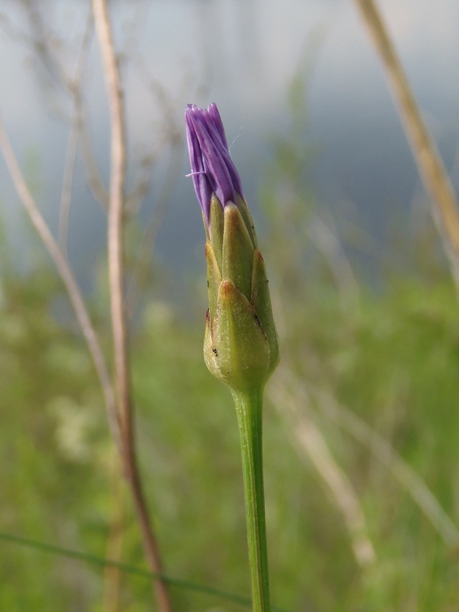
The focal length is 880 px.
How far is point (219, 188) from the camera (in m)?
0.094
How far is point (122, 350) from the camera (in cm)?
12.6
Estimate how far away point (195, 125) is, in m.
0.094
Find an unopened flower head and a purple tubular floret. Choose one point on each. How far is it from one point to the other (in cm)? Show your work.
Unopened flower head: at (229, 261), depth ≈ 9.2 cm
Purple tubular floret: at (210, 158), depth ≈ 9.5 cm
Offset across the image ≈ 1.1 cm
Depth offset = 9.5 - 9.2 = 0.3 cm
Distance = √(offset across the image² + depth offset²) = √(1.1² + 0.3²) = 1.1 cm
